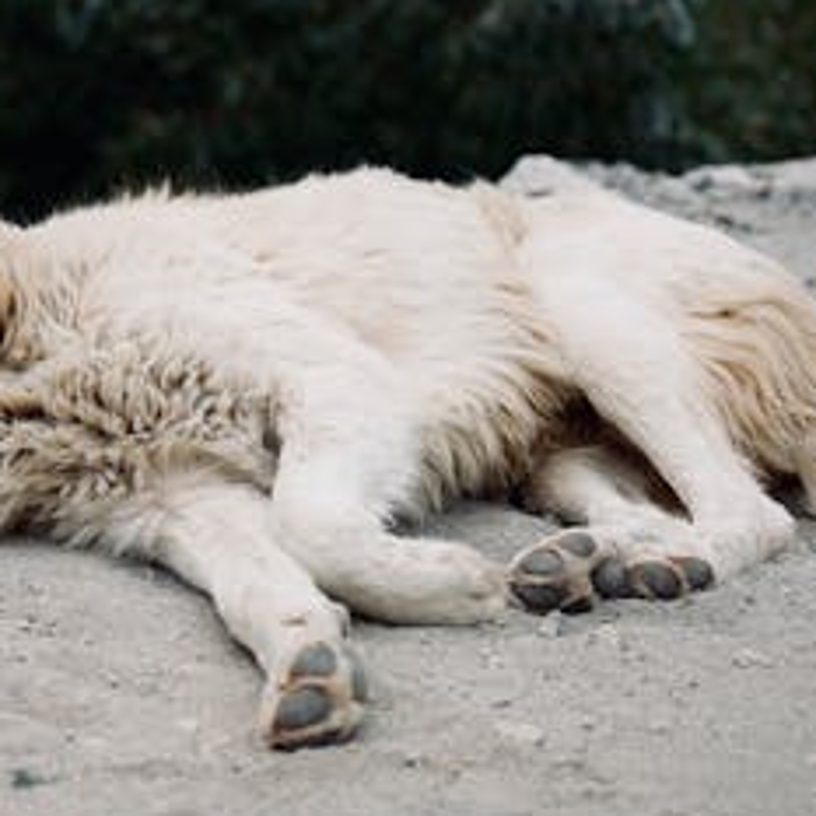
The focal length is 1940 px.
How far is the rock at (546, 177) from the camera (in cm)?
734.4
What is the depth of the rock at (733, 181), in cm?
770.9
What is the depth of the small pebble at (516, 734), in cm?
353.7
